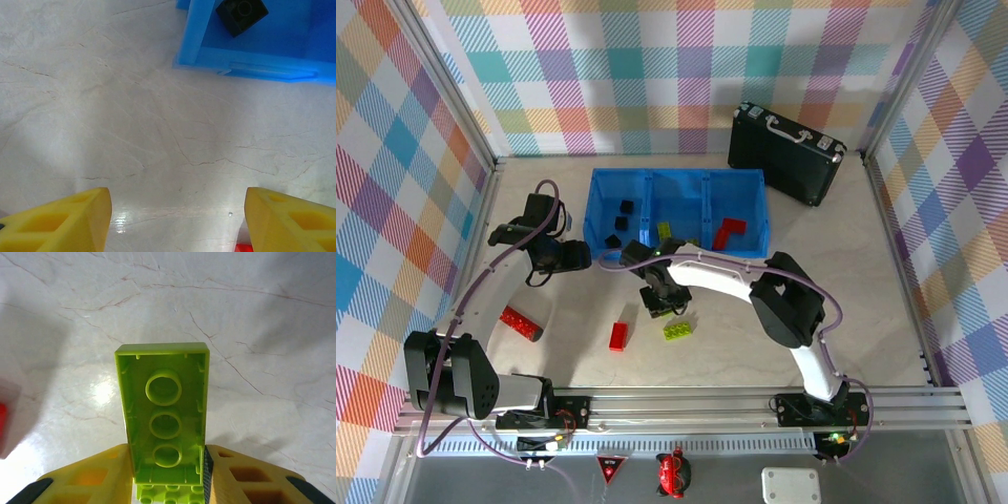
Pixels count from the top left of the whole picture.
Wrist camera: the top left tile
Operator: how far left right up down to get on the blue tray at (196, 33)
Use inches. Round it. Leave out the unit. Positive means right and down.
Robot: +0, -2
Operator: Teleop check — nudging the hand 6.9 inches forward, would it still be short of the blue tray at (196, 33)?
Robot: no
